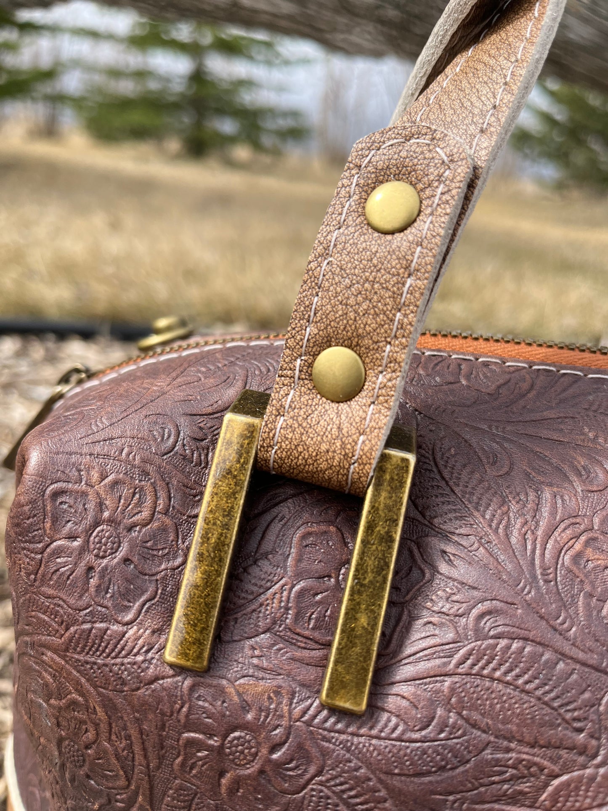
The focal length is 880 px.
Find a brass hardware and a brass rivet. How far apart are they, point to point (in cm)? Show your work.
Brass hardware: pixel (370, 577), depth ≈ 14.6 cm
Brass rivet: pixel (338, 374), depth ≈ 14.5 cm
Offset in the image plane ≈ 3.4 cm
Depth offset = 14.6 − 14.5 = 0.1 cm
Straight-line distance = √(offset in the image plane² + depth offset²) = √(3.4² + 0.1²) = 3.4 cm
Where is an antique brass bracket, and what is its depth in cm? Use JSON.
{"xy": [361, 572], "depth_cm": 14.7}
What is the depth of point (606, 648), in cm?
14.4
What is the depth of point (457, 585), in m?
0.150
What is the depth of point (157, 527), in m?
0.159
